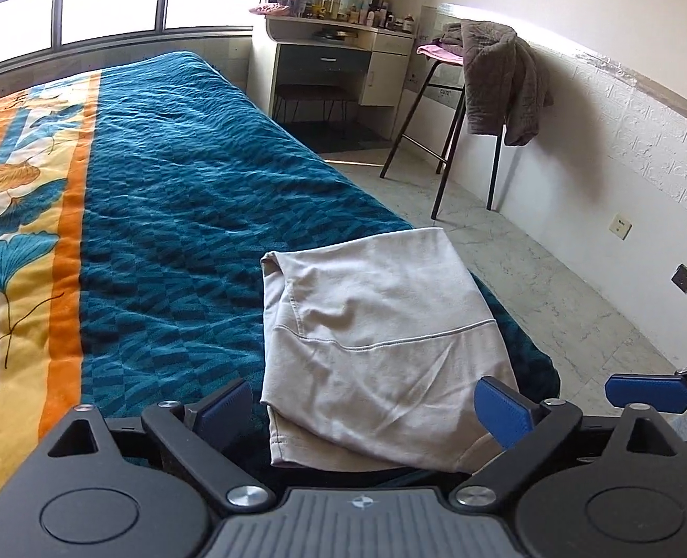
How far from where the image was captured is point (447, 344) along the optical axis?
371 mm

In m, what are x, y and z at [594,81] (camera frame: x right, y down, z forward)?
(1.138, -0.923, 1.351)

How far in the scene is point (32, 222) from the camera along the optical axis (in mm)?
484

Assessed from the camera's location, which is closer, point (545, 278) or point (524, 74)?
point (524, 74)

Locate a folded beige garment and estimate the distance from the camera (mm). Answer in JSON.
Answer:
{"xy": [376, 340], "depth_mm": 368}

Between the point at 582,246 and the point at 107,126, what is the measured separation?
2.037m

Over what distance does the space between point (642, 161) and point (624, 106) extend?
26.1 cm

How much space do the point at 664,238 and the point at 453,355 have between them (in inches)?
64.95

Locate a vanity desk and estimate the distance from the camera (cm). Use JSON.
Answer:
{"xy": [334, 61], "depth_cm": 204.1}

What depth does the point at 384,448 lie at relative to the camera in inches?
11.62

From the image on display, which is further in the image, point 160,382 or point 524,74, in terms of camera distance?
point 524,74

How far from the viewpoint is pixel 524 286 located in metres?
1.629

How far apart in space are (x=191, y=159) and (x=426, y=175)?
1796mm

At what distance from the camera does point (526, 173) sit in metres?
1.862

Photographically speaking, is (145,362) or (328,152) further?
(328,152)

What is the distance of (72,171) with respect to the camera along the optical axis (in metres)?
0.618

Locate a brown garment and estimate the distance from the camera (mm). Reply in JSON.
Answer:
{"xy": [502, 77], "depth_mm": 1409}

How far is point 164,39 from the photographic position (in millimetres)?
1790

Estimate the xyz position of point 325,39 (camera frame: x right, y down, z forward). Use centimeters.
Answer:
(-13.1, -149.1, 210.1)

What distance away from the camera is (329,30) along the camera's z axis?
2.093 m
